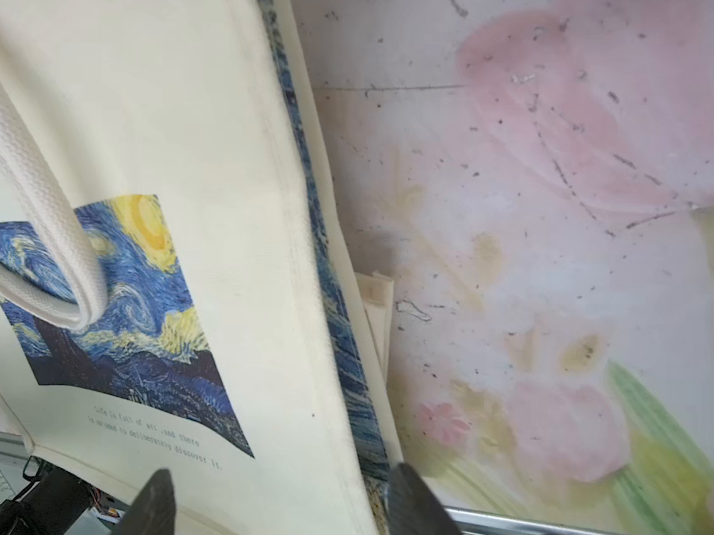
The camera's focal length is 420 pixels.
- Which one's nearer, the bag at pixel [137, 77] or pixel [132, 231]?
- the bag at pixel [137, 77]
- What is the distance between the camera and pixel [108, 41]?
- 121 mm
- Compute the norm of the vector from pixel [342, 156] to the bag at pixel [137, 77].
- 99 mm
